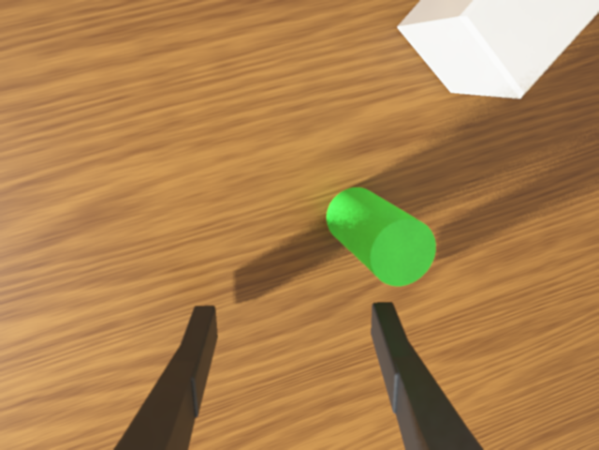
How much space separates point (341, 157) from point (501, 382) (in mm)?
124

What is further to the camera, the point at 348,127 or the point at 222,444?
the point at 222,444

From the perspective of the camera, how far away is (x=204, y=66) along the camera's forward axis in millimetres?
142

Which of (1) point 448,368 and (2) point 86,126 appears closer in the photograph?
(2) point 86,126

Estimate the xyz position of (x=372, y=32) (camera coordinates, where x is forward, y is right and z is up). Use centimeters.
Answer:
(15.2, 2.2, 5.9)

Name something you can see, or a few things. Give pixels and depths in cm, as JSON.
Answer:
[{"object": "cylinder", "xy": [382, 236], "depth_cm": 13.1}]

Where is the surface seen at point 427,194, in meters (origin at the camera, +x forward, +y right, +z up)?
(0.174, 0.045, 0.011)

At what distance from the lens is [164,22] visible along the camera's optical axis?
13.6cm

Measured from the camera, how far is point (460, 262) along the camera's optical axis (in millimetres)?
186

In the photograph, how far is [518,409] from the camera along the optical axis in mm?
217

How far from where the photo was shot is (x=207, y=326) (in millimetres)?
140

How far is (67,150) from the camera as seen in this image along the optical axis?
139 millimetres

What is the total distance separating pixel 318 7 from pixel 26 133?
0.089 metres

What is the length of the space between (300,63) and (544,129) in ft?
0.306

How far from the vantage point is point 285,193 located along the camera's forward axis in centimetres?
16.0

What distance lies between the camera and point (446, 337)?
0.640ft

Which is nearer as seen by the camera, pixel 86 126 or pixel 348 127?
pixel 86 126

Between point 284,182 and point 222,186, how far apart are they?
0.020 meters
